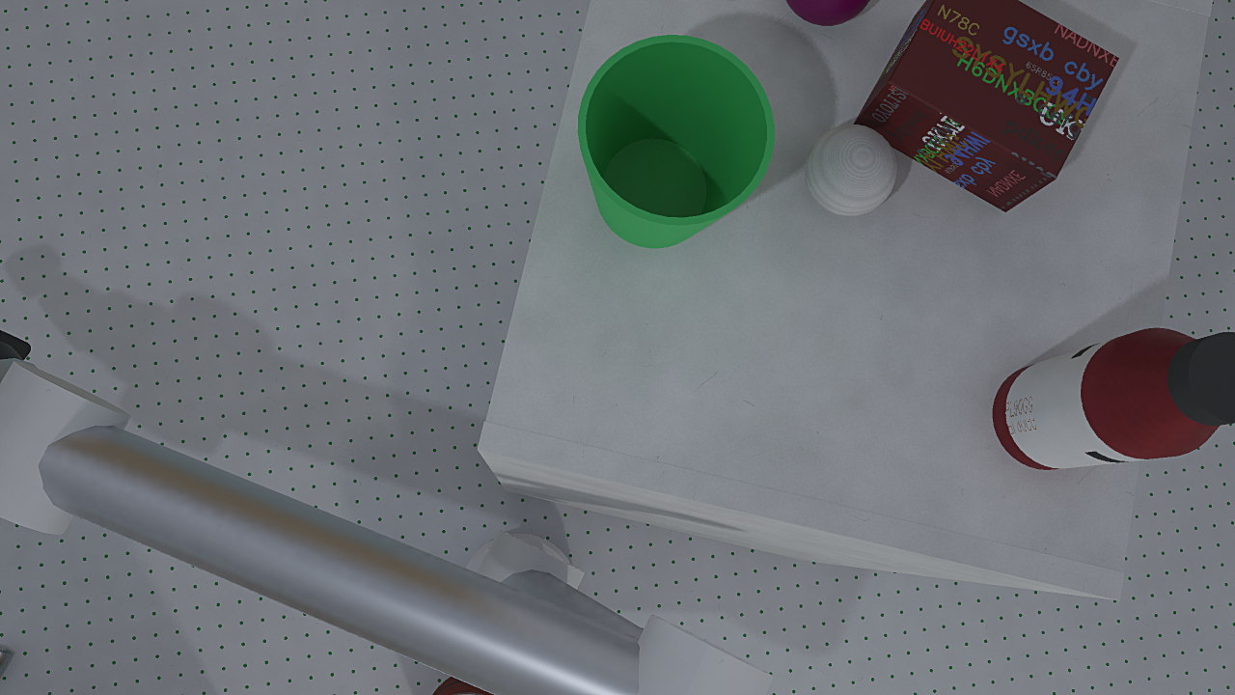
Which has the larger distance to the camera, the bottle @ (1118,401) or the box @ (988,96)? box
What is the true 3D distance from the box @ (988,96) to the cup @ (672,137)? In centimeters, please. 13.5
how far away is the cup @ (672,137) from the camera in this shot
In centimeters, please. 52.3
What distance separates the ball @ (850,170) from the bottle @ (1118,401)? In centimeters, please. 14.6
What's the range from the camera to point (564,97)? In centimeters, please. 115.5
